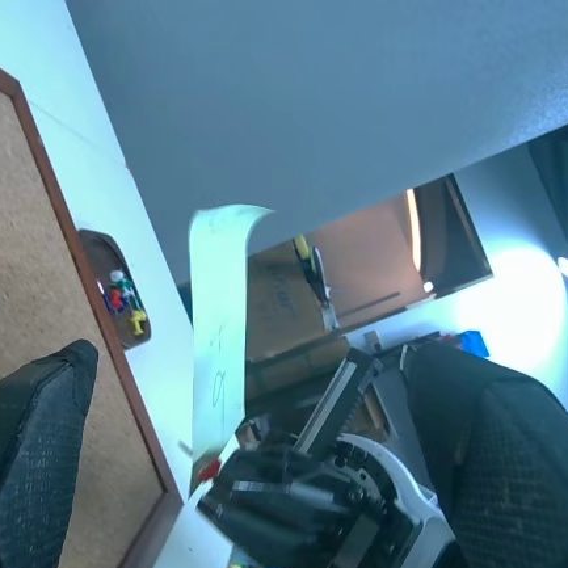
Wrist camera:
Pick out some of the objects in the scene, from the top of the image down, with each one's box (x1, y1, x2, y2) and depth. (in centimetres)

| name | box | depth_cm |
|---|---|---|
| dark oval tray | [79, 230, 152, 349] | 38.2 |
| colorful push pin | [130, 310, 147, 337] | 39.1 |

